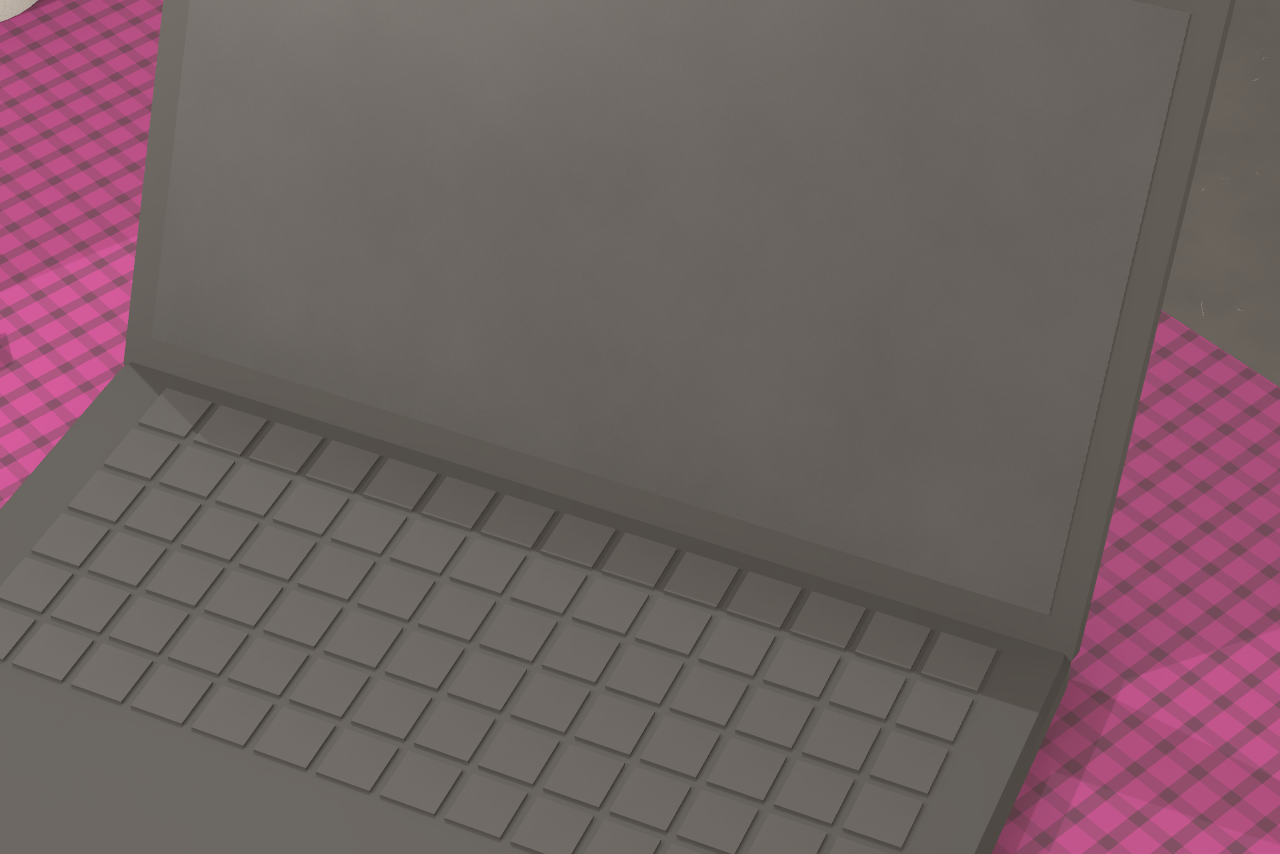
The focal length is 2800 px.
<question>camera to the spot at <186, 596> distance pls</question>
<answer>779 millimeters</answer>
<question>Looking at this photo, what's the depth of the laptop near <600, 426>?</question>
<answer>794 millimeters</answer>
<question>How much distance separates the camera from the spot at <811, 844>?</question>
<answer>712 millimeters</answer>
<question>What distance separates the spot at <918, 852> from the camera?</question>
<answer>710 millimeters</answer>
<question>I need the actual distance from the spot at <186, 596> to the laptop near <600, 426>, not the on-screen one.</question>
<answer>125 millimeters</answer>
